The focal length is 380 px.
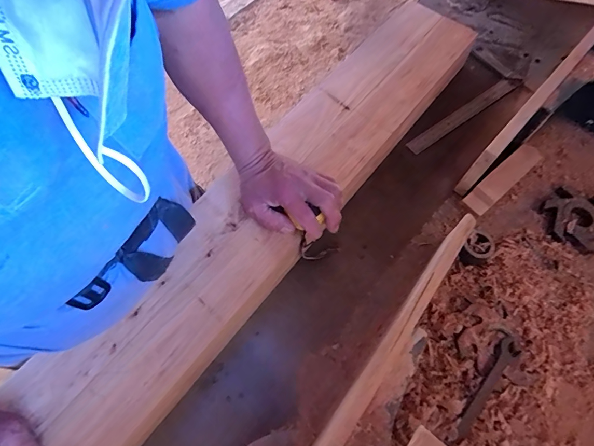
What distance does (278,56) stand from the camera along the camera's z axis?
190.6cm

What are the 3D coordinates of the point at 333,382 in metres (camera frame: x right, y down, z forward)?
(0.050, 0.215, 0.521)

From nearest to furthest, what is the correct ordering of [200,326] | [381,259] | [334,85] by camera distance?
[200,326], [381,259], [334,85]

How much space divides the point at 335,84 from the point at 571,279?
48.8 cm

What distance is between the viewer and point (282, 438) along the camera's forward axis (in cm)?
49.8

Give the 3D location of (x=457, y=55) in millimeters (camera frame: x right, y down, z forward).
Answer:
(310, -323, 719)

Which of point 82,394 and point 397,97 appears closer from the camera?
point 82,394

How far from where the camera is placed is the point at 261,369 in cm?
53.6

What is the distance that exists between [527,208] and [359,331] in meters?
0.364

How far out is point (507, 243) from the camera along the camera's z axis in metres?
0.596

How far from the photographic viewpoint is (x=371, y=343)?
53.3cm

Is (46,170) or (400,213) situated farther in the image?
(400,213)

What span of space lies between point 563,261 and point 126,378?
64.1 centimetres

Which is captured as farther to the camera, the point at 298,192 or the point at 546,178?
the point at 546,178

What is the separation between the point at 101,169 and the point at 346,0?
232.9cm

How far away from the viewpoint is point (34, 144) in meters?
0.227

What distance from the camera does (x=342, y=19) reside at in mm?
2056

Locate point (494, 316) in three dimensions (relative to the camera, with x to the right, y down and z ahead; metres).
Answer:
(0.275, 0.130, 0.529)

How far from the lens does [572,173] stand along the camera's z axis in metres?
0.675

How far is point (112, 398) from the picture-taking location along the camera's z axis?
1.470 feet

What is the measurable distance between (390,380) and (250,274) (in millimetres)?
216

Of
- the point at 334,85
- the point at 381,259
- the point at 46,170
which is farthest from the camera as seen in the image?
the point at 334,85

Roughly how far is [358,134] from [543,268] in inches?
13.91
